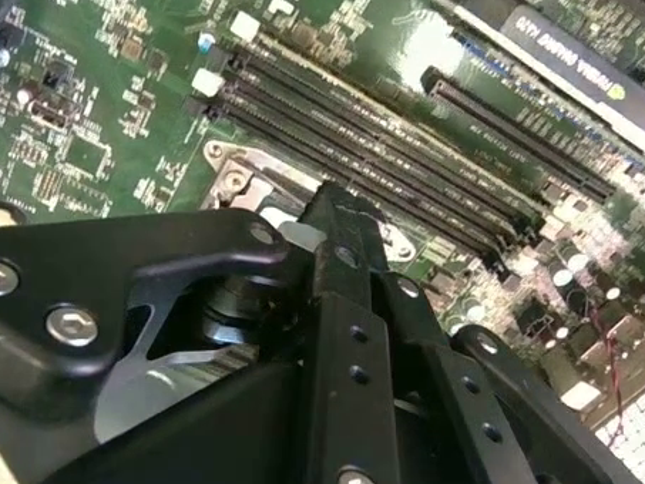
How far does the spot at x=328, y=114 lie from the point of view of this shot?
around 21.7 cm
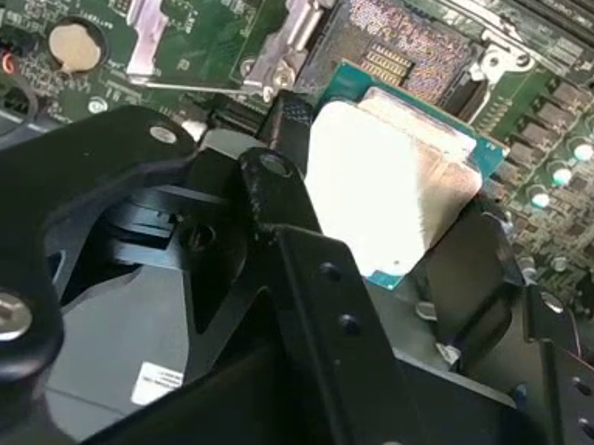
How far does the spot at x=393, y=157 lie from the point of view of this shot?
around 13.8 cm
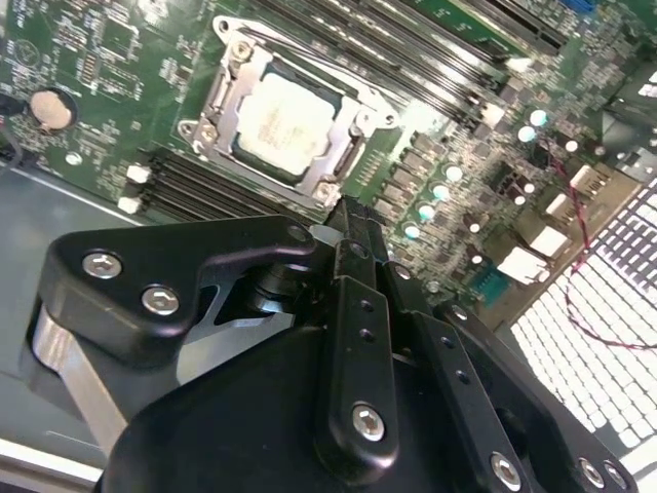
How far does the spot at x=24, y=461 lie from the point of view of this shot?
around 12.1 cm
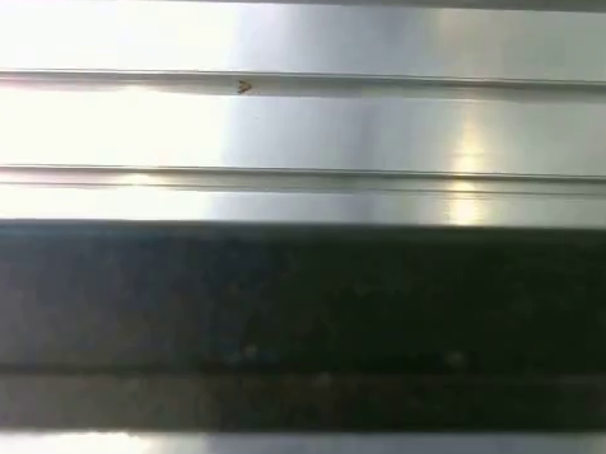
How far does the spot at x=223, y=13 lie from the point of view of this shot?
around 20.9 cm
